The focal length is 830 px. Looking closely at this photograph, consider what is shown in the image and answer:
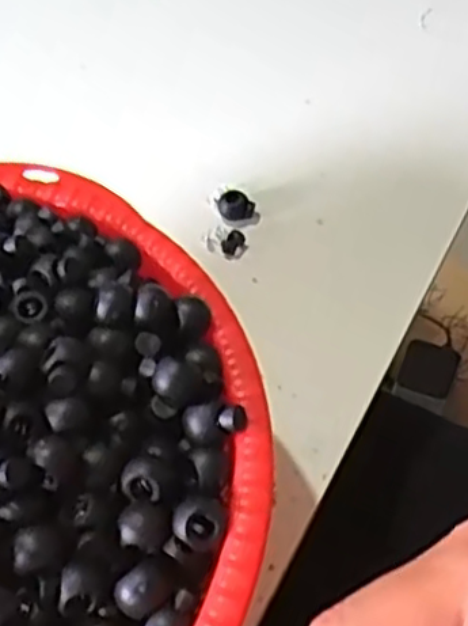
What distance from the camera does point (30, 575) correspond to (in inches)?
9.20

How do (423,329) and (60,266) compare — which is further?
(423,329)

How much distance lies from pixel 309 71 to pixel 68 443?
1.555ft

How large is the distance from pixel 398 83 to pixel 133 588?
48.6cm

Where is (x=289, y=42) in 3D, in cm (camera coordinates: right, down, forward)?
(4.3, -20.7, 62.8)

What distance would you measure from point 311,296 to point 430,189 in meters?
0.084

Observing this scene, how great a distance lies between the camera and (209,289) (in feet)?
0.948

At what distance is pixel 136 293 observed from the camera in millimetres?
273

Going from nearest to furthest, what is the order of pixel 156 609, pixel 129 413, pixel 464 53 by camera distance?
1. pixel 156 609
2. pixel 129 413
3. pixel 464 53

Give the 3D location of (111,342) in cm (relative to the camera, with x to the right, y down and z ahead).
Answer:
(-3.9, 0.9, 26.3)

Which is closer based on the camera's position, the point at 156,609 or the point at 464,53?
the point at 156,609

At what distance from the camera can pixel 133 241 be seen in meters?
0.302

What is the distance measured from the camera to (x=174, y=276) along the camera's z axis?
0.294 metres

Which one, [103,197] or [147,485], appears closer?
[147,485]

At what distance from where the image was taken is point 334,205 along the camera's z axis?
1.355ft

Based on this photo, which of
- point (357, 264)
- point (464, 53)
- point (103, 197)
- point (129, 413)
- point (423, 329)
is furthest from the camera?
point (423, 329)

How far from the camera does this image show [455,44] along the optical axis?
0.576 meters

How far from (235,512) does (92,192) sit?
0.452 ft

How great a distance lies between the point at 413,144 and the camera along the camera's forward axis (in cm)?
66.8

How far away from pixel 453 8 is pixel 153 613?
1.523 ft

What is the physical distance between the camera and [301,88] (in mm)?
666

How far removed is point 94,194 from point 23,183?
28 mm

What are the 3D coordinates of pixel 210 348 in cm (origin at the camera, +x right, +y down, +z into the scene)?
(-0.8, 1.1, 27.4)
